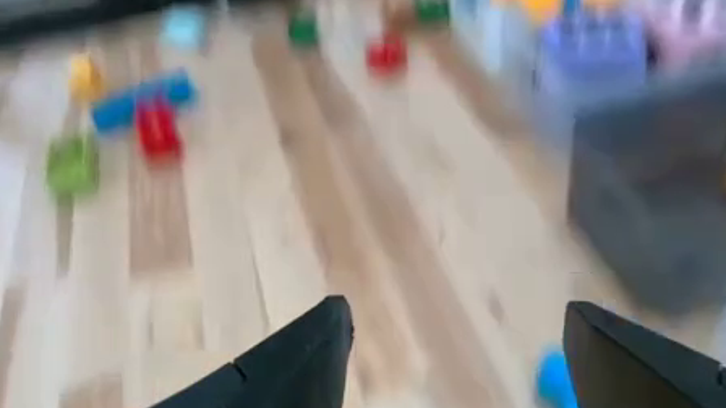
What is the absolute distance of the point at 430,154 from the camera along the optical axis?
45.9 centimetres

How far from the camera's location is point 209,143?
497 millimetres

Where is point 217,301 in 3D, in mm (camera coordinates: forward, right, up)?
(373, -100, -68)

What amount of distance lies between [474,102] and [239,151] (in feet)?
0.73

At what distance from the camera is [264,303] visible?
369 millimetres

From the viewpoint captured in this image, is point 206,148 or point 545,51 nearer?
point 545,51

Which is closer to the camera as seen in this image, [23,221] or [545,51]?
[545,51]

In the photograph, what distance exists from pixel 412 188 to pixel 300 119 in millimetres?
143

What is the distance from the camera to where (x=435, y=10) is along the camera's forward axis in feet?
1.99

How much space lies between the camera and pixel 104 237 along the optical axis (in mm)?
428

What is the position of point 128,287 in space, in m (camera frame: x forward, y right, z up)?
(0.390, -0.167, -0.060)

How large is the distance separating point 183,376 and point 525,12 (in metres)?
0.41

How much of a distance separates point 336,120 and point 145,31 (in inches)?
12.05

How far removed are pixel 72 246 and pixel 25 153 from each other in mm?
146

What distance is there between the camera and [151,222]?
43.4cm

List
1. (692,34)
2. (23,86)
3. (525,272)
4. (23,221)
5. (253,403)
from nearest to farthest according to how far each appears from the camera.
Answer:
(253,403) < (525,272) < (692,34) < (23,221) < (23,86)

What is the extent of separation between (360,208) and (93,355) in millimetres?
211

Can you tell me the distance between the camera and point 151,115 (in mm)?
501

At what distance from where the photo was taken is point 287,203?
43.4 cm

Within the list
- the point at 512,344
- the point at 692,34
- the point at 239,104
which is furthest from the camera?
the point at 239,104

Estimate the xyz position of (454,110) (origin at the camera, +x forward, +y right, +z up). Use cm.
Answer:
(49.8, 8.7, 8.8)

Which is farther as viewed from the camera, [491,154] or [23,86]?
[23,86]

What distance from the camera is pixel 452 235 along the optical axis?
39.4cm
